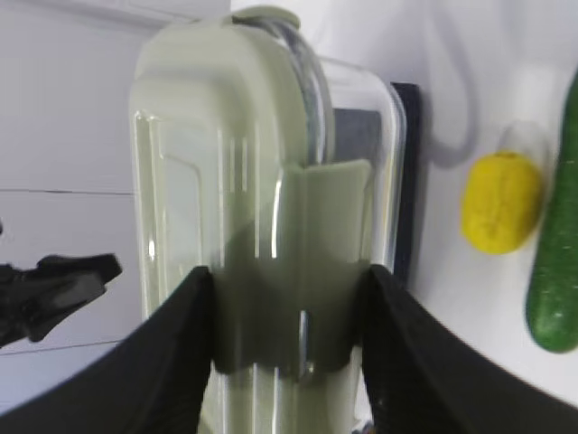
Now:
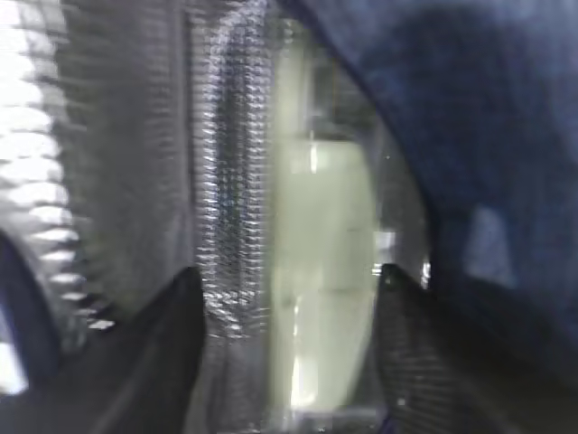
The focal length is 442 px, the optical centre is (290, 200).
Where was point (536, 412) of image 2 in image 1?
on the gripper
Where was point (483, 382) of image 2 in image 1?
on the gripper
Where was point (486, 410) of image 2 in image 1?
on the gripper
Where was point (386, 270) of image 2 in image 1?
on the gripper
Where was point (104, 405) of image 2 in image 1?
on the gripper
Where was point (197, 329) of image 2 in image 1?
on the gripper
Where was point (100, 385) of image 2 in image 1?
on the gripper
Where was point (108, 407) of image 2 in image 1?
on the gripper
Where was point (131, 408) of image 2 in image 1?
on the gripper
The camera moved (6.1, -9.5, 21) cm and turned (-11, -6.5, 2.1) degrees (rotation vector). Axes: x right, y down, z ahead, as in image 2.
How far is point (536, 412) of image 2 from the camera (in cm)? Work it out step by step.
Same point in image 1: it moves with the camera, so can't triangulate
Depth ≈ 5.9 cm
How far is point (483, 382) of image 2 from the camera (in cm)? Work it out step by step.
Same point in image 1: it moves with the camera, so can't triangulate
Depth ≈ 6.8 cm
